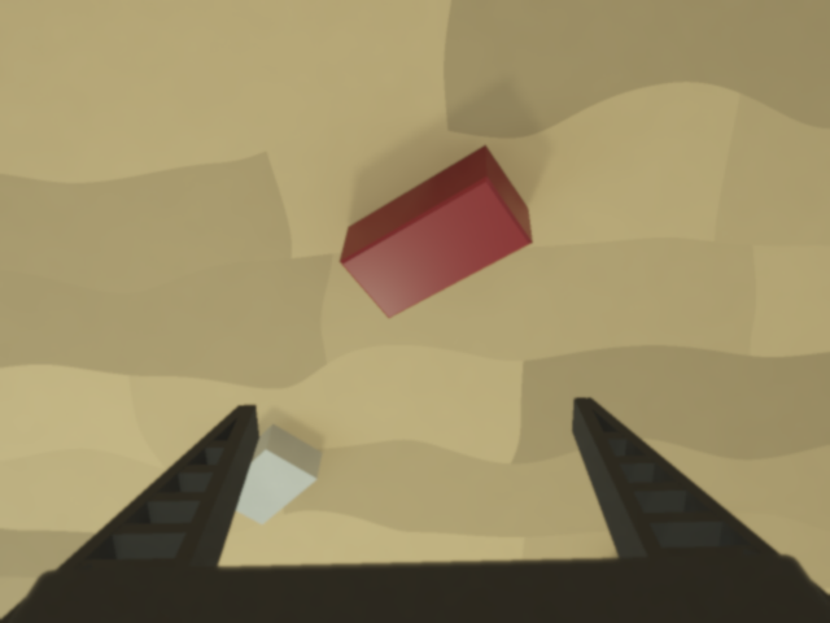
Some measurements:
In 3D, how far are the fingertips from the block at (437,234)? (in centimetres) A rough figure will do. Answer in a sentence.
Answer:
From the end effector fingertips to the block at (437,234) it is 10 centimetres.
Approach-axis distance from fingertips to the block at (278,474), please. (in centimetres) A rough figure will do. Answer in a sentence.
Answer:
In the pointing direction, the distance still to close between the jaws and the block at (278,474) is 14 centimetres.
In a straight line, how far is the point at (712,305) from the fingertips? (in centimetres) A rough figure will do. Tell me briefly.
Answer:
Distance from the fingertips to the point at (712,305): 17 centimetres.
